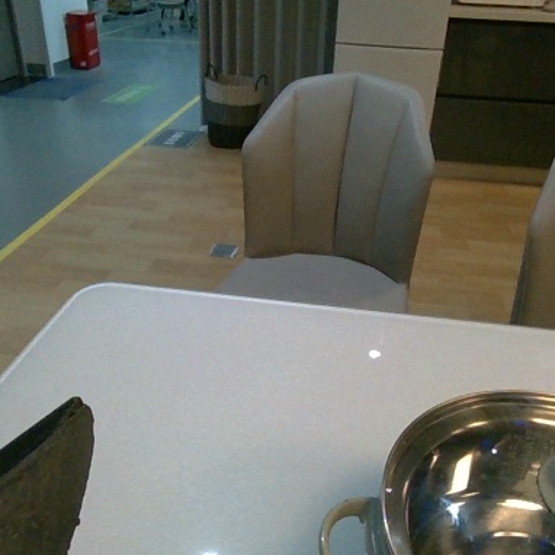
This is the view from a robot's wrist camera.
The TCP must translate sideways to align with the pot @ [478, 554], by 5.5 in to the right.
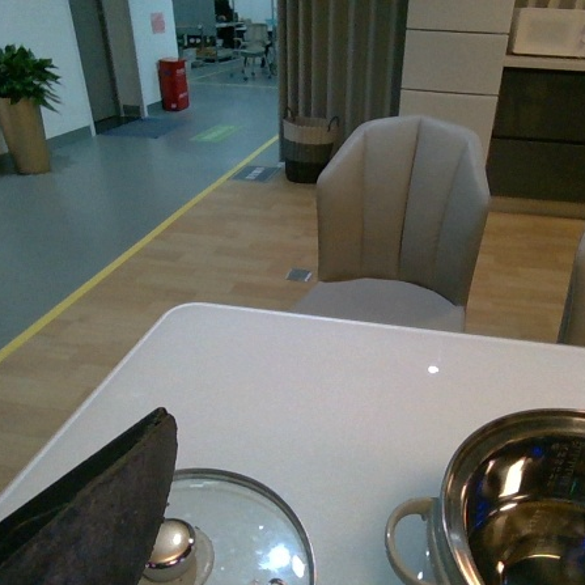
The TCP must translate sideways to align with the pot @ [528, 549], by 5.7 in to the right.
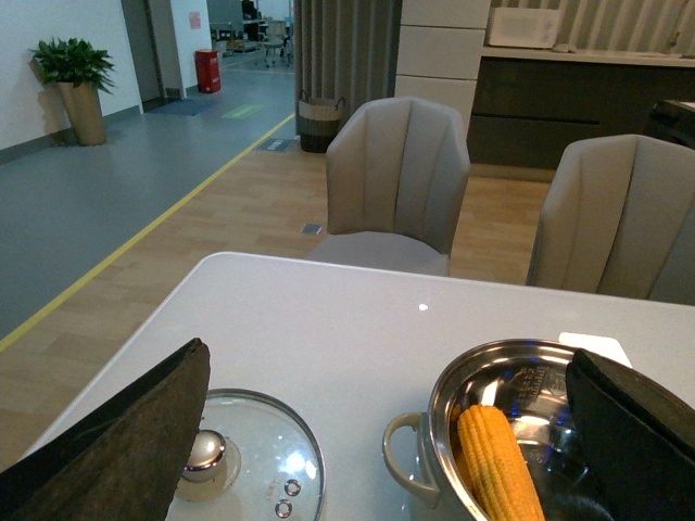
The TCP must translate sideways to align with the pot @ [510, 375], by 6.1 in to the right.
